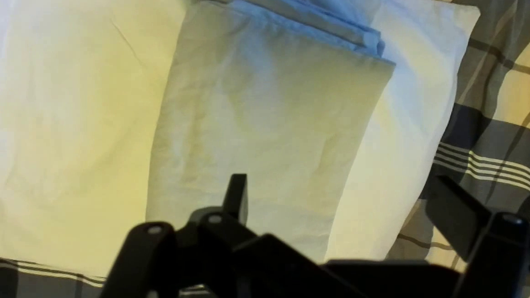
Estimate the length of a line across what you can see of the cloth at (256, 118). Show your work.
Physical size ≈ 20.2 cm
Endpoints: (164, 94), (358, 145)
Size in pixels = √((358 - 164)² + (145 - 94)²) = 201 px
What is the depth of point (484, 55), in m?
0.45
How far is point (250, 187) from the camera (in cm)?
34.3
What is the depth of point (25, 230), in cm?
35.8
